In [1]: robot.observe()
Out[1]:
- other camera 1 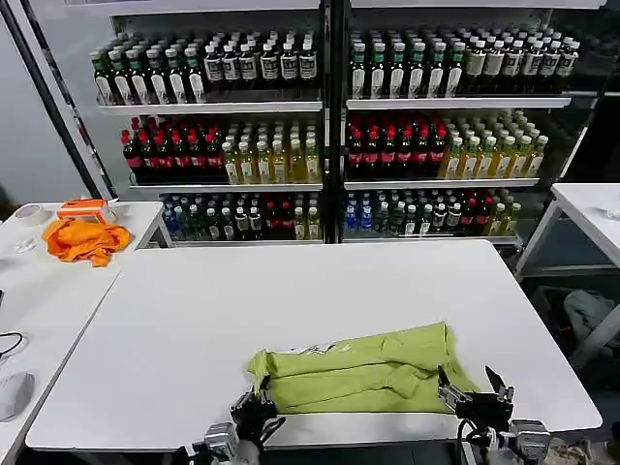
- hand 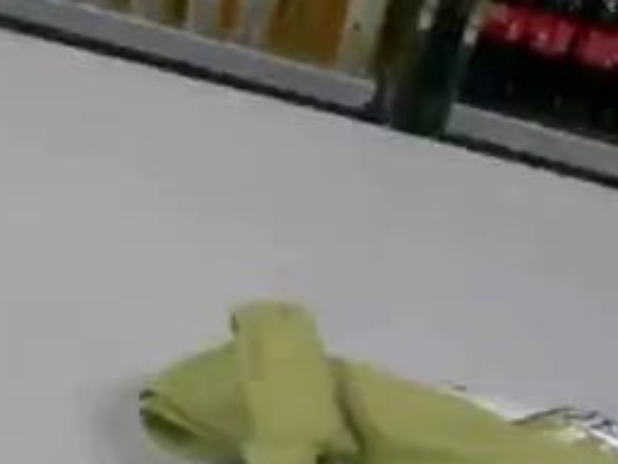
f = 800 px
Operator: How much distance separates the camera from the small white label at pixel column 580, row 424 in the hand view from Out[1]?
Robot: About 29.7 centimetres
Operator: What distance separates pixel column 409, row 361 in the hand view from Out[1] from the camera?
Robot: About 32.1 centimetres
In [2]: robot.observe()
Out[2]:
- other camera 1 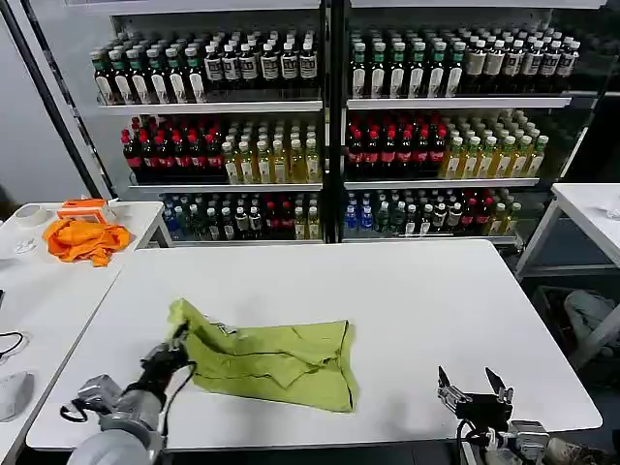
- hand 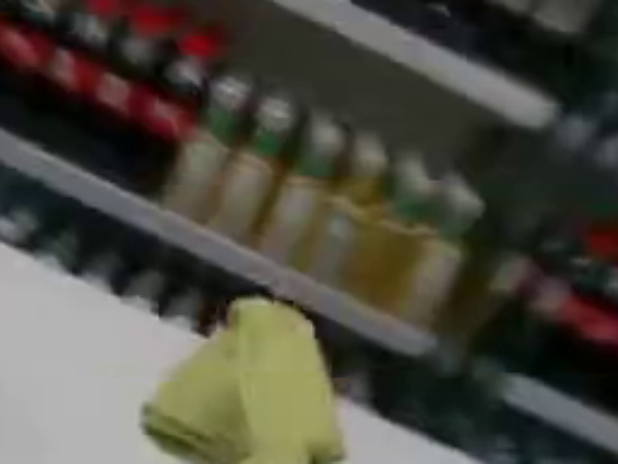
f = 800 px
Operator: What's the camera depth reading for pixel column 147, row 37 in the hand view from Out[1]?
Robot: About 108.7 centimetres
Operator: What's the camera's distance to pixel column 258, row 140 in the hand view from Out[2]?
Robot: About 112.2 centimetres
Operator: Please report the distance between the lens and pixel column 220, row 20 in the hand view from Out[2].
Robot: About 132.7 centimetres
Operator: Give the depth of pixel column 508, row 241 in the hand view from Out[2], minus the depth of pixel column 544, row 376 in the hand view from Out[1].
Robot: 73.5 centimetres
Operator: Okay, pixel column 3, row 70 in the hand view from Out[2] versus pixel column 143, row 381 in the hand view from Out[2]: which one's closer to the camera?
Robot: Pixel column 143, row 381 in the hand view from Out[2]
